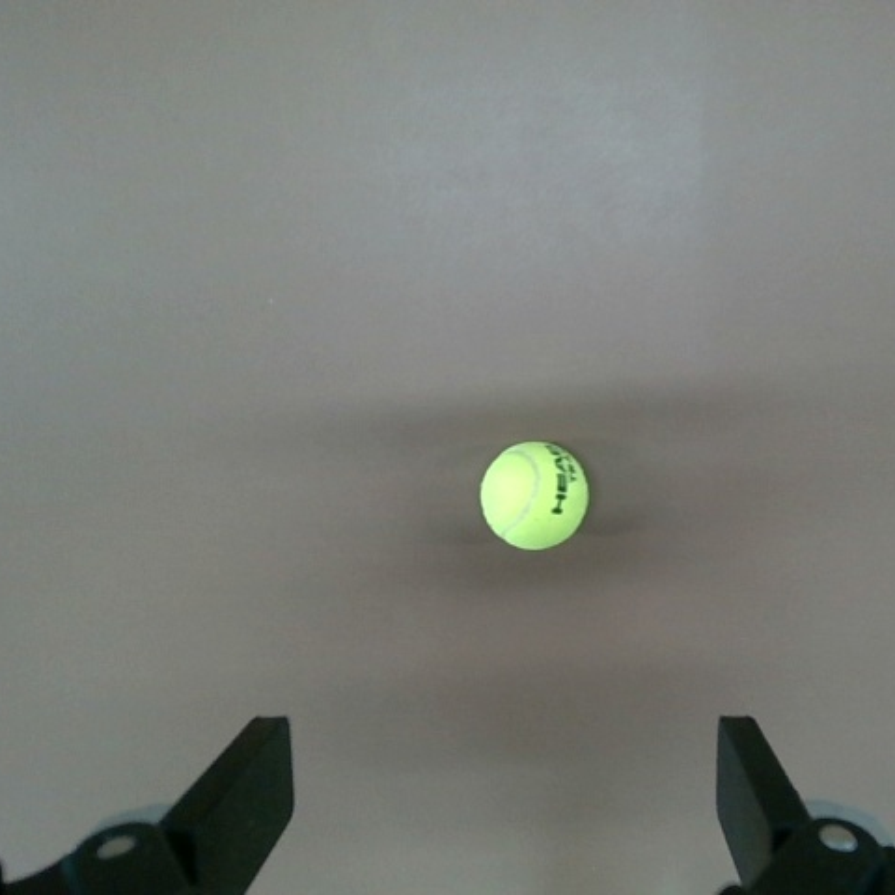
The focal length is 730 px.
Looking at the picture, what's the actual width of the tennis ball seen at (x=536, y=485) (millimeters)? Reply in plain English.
The tennis ball seen at (x=536, y=485) is approximately 65 millimeters in width.

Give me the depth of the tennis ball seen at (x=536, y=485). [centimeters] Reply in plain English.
In this image, the depth of the tennis ball seen at (x=536, y=485) is roughly 42.3 centimeters.

